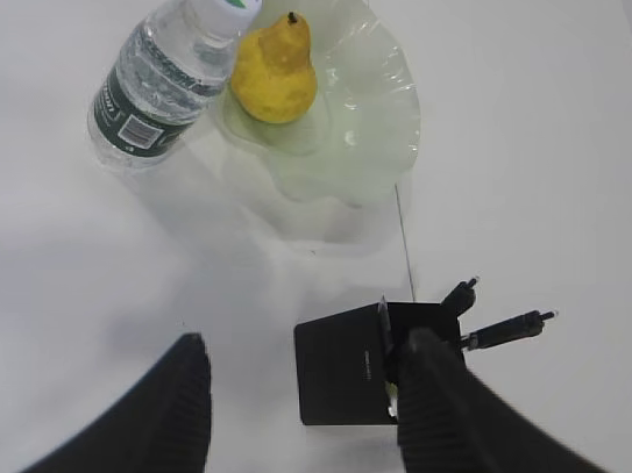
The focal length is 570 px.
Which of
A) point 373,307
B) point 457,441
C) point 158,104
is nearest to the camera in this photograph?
point 457,441

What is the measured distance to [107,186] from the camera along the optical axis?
39.9cm

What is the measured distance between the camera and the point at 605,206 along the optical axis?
0.770 metres

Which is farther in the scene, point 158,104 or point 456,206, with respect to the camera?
point 456,206

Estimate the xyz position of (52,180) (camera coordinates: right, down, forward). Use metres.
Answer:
(-0.175, -0.037, 0.380)

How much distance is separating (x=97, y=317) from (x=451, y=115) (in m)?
0.444

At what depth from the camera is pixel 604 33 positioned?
927 millimetres

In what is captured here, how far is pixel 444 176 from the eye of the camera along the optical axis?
0.607 metres

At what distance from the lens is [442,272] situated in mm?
564

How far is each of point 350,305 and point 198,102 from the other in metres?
0.230

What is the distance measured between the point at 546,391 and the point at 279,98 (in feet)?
1.328

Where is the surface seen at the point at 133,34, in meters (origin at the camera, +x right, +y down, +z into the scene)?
(-0.103, -0.114, 0.321)

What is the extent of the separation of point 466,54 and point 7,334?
22.88 inches

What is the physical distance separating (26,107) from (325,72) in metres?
0.268

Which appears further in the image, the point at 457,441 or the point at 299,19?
the point at 299,19

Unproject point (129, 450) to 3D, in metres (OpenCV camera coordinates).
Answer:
(-0.024, 0.028, 0.075)

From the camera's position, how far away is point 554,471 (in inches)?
2.79

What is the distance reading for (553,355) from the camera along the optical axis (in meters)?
0.619

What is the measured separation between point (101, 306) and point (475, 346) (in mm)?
250

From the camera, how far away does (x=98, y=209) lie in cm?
39.1

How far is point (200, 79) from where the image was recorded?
31.7cm

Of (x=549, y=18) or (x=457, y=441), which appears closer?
(x=457, y=441)

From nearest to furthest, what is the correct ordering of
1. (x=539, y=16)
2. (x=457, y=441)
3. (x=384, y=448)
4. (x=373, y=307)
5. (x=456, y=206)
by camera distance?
(x=457, y=441)
(x=373, y=307)
(x=384, y=448)
(x=456, y=206)
(x=539, y=16)
